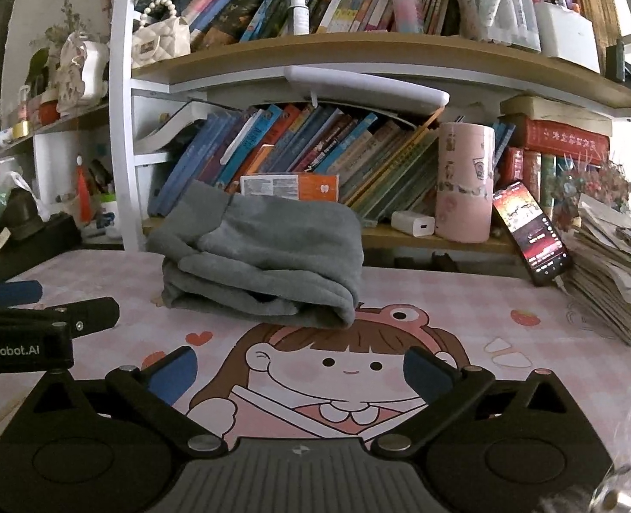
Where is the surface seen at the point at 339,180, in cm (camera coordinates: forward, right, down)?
(50.2, 3.9, -12.1)

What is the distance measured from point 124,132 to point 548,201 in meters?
0.719

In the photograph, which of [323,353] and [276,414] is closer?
[276,414]

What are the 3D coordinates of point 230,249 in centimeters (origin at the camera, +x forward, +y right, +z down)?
(29.5, -7.9, -0.7)

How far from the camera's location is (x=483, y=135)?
0.366 meters

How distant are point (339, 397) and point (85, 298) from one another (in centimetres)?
34.2

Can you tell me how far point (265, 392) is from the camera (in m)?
0.207

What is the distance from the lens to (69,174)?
70.9cm

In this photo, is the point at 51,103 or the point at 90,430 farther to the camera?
the point at 51,103

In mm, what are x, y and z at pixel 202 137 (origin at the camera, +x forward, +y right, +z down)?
(526, -200, -217)

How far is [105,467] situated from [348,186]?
49.6 centimetres

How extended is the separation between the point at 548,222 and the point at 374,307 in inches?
12.20

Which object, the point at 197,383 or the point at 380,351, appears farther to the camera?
the point at 380,351

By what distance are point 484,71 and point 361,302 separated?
1.411 feet

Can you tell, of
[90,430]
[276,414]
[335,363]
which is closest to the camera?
[90,430]

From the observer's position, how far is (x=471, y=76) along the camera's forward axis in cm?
43.1

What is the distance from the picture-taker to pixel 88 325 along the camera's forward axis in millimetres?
137

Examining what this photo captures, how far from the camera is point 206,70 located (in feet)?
1.566

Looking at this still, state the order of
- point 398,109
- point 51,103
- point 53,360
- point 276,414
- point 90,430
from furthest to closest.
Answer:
1. point 51,103
2. point 398,109
3. point 276,414
4. point 53,360
5. point 90,430

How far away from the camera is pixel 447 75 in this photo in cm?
44.4

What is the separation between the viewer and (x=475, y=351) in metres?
0.244

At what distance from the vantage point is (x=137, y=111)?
508 mm

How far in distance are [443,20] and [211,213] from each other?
1.562 feet
